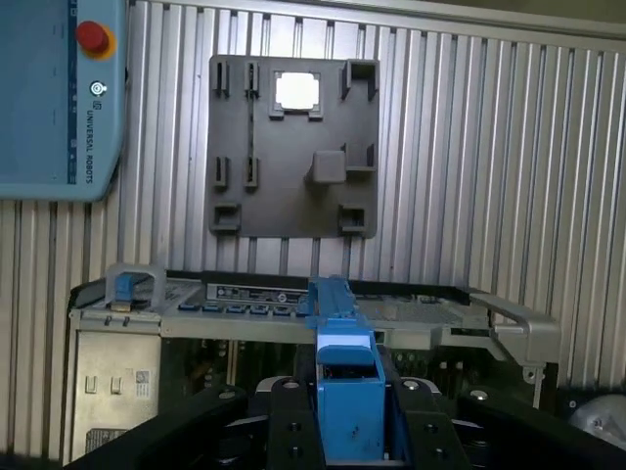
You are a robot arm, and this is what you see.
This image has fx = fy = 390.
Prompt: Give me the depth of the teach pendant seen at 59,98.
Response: 420 mm

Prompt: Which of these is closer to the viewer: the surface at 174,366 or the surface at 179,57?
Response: the surface at 174,366

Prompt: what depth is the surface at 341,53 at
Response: 473 mm

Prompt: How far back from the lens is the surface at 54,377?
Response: 475 mm

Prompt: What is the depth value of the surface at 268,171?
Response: 464 mm

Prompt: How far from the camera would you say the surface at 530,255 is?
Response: 503 mm

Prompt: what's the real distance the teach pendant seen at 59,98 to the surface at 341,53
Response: 329 mm

